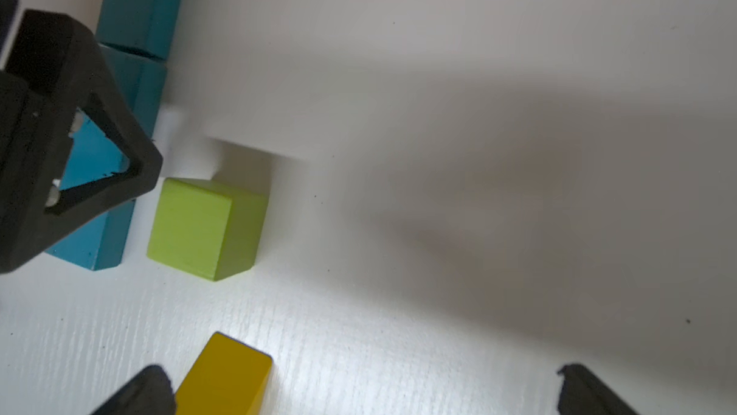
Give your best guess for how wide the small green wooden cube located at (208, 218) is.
0.041m.
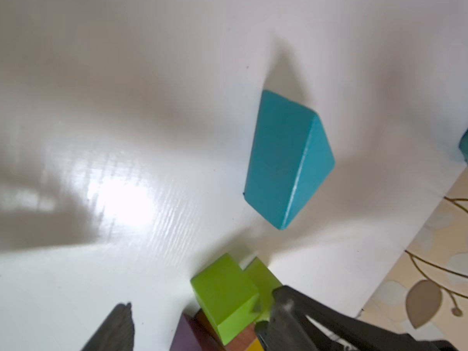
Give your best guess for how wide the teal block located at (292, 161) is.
0.040m.
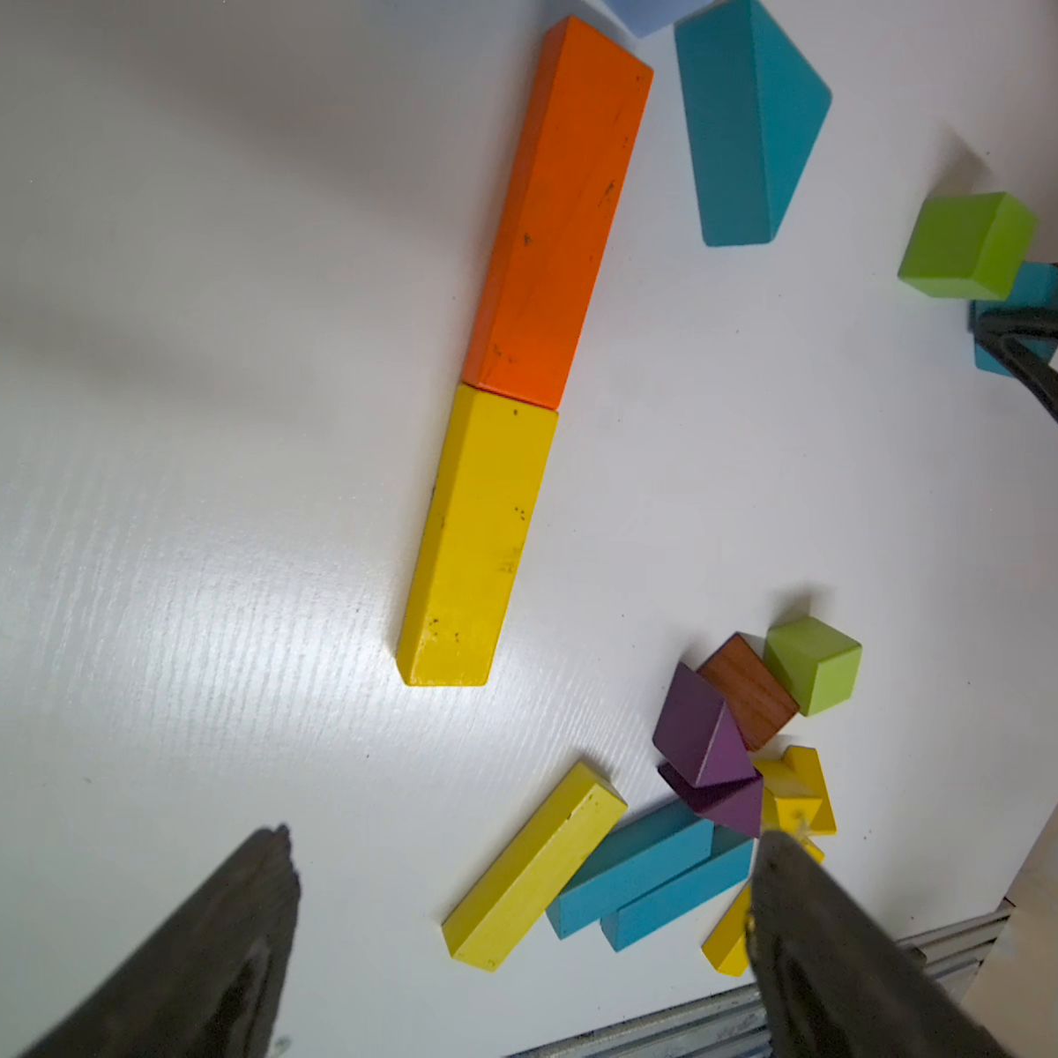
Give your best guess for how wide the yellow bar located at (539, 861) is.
0.031m.
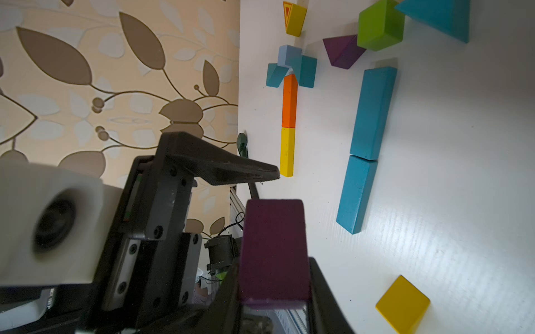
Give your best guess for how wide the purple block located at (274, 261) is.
0.029m.
